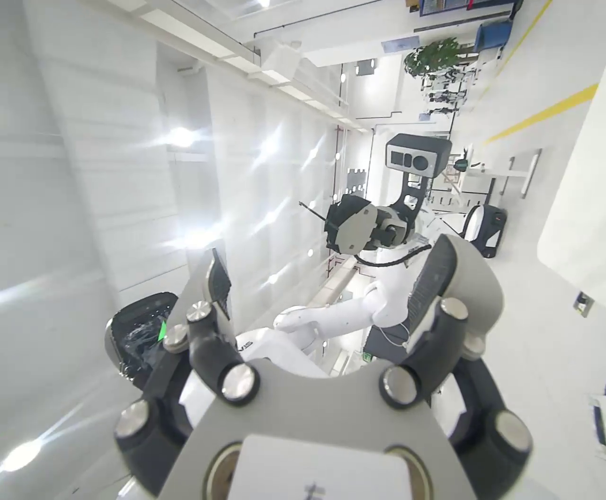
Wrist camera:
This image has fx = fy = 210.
What's farther from the viewpoint: the point at x=459, y=350 or the point at x=81, y=185? Answer in a sentence.
Answer:
When the point at x=459, y=350 and the point at x=81, y=185 are compared by camera distance, the farther is the point at x=81, y=185.
How far is the point at x=302, y=219 to the point at x=81, y=185 (meters)? Answer in a sentence.
Answer:
Between the point at x=302, y=219 and the point at x=81, y=185, the distance is 4.94m.
distance from camera to the point at x=260, y=245 (meters)? Answer in a sentence.
Answer:
The distance from the camera to the point at x=260, y=245 comes out to 5.79m.
